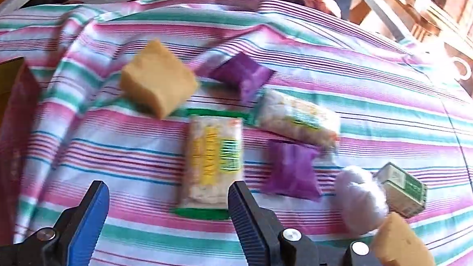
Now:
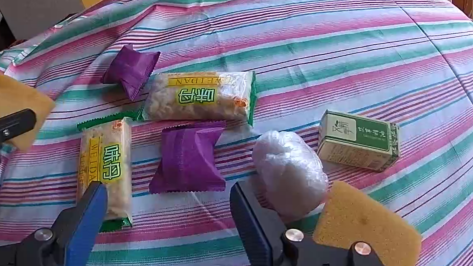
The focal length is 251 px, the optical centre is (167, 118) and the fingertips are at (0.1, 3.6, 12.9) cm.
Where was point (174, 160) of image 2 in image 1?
[290, 169]
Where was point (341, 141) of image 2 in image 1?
[396, 186]
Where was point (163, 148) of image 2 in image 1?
[276, 156]
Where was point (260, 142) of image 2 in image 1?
[347, 172]
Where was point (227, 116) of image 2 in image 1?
[320, 144]
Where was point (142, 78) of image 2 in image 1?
[256, 88]
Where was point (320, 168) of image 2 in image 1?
[384, 201]
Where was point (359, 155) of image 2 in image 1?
[401, 200]
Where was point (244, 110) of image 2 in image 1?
[335, 144]
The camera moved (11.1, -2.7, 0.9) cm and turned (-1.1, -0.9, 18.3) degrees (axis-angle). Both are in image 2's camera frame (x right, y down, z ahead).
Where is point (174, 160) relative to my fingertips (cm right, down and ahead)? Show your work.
In image 1: (290, 169)
Lens distortion: too large to triangulate
Depth: about 18.1 cm
Right of the camera = (x - centre x) * depth / focal length = (174 - 167) * 18.1 / 251 = 0.5 cm
Down from the camera = (y - centre y) * depth / focal length = (160 - 118) * 18.1 / 251 = 3.0 cm
From the fingertips = (right, down, depth) - fingertips = (0.5, 3.0, 18.1) - (0.1, 3.6, 12.9) = (0.4, -0.6, 5.2) cm
Between the fingers? no
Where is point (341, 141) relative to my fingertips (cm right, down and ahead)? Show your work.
In image 1: (396, 186)
Lens distortion: too large to triangulate
Depth: about 15.2 cm
Right of the camera: about 12.8 cm
Down from the camera: about 1.7 cm
From the fingertips = (right, down, depth) - fingertips = (12.8, 1.7, 15.2) - (0.1, 3.6, 12.9) = (12.7, -1.9, 2.3) cm
Between the fingers? no
